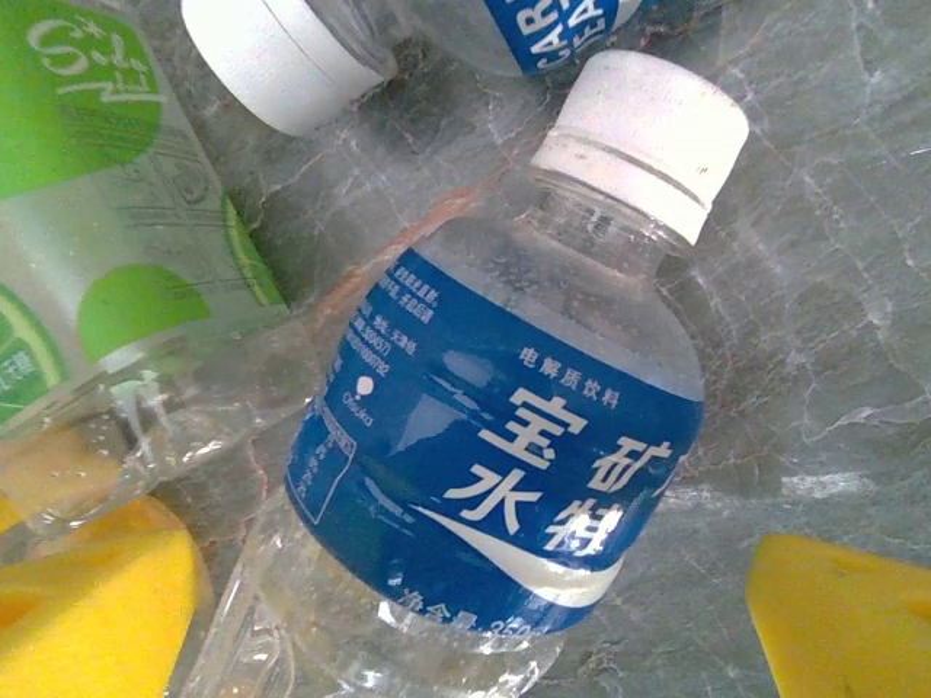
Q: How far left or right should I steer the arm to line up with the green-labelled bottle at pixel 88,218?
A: The left-right offset of the green-labelled bottle at pixel 88,218 with respect to the end effector is 0.068m left.
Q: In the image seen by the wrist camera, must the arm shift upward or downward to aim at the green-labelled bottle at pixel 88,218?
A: In the wrist camera image, pointing straight at the green-labelled bottle at pixel 88,218 requires the gripper to move up.
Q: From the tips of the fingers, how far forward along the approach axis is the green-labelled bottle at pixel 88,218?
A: The remaining forward travel before the fingers are even with the green-labelled bottle at pixel 88,218 is 0.030m.
